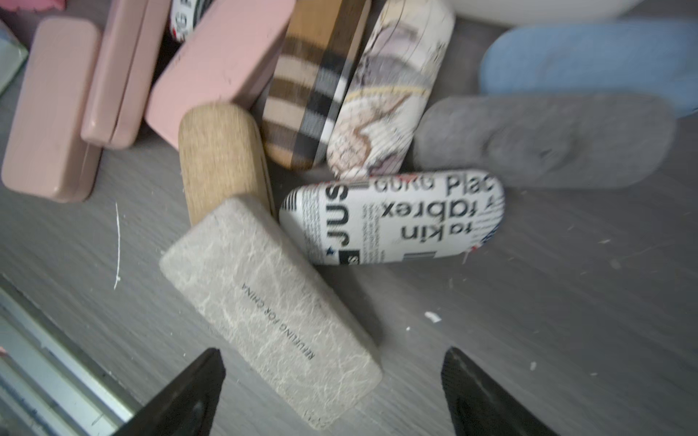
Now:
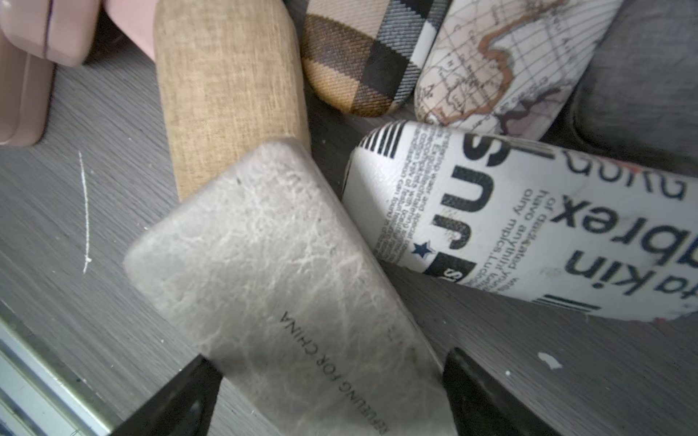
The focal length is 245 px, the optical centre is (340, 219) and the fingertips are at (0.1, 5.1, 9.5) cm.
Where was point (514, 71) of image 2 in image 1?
[371, 145]
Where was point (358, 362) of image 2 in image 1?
[288, 310]
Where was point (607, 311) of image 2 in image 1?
[441, 252]
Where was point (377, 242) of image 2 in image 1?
[307, 253]
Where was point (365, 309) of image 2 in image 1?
[287, 277]
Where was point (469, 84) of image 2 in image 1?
[350, 152]
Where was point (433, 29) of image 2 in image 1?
[331, 122]
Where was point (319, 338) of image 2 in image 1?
[264, 297]
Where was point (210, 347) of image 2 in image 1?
[205, 307]
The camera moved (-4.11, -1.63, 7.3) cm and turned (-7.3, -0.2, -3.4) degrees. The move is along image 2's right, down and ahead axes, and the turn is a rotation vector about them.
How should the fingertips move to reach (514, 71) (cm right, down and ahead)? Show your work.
Same point in image 1: (371, 145)
Lens distortion: small
With the camera's turn undone = (371, 145) rotated by (7.3, 0.2, 3.4) degrees = (379, 111)
Shift in x = 379 - 514 = -135 px
Pixels from centre = 379 - 340 = 39 px
Depth = (focal length × move right - pixels from centre × move ahead) / shift = (245 × (-4.11) - 39 × 7.3) / (-135) = (-1006.95 - 284.7) / (-135) = -1291.65 / (-135) = 9.6 cm
Right of the camera ≈ 6.9 cm
Down from the camera ≈ -5.5 cm
From the fingertips = (right, down, depth) - fingertips = (6.9, -5.5, 9.6) - (0.1, 5.1, 9.5) = (6.8, -10.6, 0.1) cm
Is that point where the fingertips would close? no
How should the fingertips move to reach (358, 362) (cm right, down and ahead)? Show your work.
Same point in image 1: (288, 310)
Lens distortion: small
With the camera's turn undone = (288, 310) rotated by (7.3, 0.2, 3.4) degrees = (287, 273)
Shift in y = 273 - 362 = -89 px
Pixels from centre = 273 - 219 = 54 px
Depth = (focal length × move down - pixels from centre × move ahead) / shift = (245 × (-1.63) - 54 × 7.3) / (-89) = (-399.35 - 394.2) / (-89) = -793.55 / (-89) = 8.9 cm
Right of the camera ≈ 0.7 cm
Down from the camera ≈ 4.9 cm
From the fingertips = (right, down, depth) - fingertips = (0.7, 4.9, 8.9) - (0.1, 5.1, 9.5) = (0.6, -0.2, -0.6) cm
Is that point where the fingertips would close? yes
